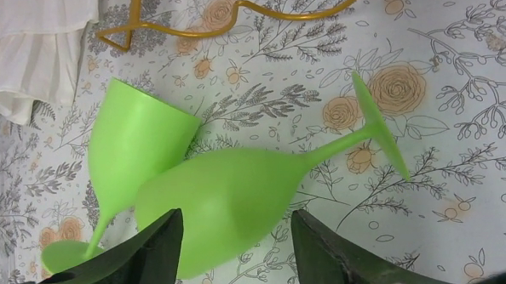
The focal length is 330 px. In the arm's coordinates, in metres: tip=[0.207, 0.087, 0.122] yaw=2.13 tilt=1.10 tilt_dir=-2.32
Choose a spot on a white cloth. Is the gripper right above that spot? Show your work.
White cloth: pixel (23, 34)
Where the gripper would land: (311, 221)
Gap right in the image ≈ -0.330 m
Gap up in the image ≈ 0.227 m
Image right, in the arm's axes = (cos(yaw), sin(yaw)) = (cos(2.13), sin(2.13)) = (-0.531, 0.848)
Image up, in the arm's axes = (-sin(yaw), cos(yaw)) = (-0.848, -0.531)
Move = gap right · image right + gap up · image up = -0.330 · (-0.531, 0.848) + 0.227 · (-0.848, -0.531) = (-0.017, -0.400) m
Target = tip + move = (0.207, 0.087) + (-0.017, -0.400) = (0.190, -0.313) m
Distance to move = √((-0.017)² + (-0.400)²) = 0.400 m
Lined up (within 0.02 m)? 0.400 ≥ 0.02, so no
